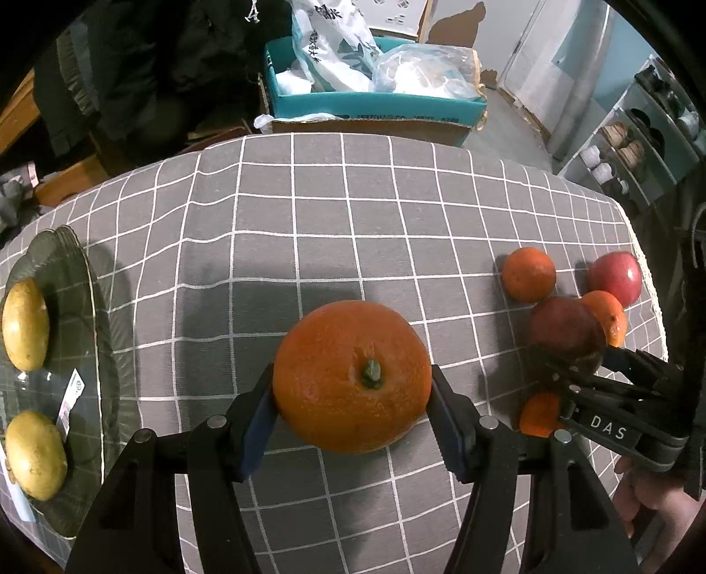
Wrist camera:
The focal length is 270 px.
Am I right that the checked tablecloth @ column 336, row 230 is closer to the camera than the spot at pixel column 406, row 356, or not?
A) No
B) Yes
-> A) No
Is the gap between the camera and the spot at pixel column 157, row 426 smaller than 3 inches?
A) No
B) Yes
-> A) No
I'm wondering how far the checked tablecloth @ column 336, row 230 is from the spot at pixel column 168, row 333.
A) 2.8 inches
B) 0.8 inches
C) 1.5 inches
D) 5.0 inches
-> D) 5.0 inches
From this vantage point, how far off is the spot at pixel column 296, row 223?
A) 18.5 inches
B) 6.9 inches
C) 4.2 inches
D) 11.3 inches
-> B) 6.9 inches
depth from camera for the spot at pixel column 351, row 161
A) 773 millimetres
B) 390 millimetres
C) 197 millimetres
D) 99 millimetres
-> C) 197 millimetres
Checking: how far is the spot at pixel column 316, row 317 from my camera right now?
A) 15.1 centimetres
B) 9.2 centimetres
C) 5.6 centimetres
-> B) 9.2 centimetres
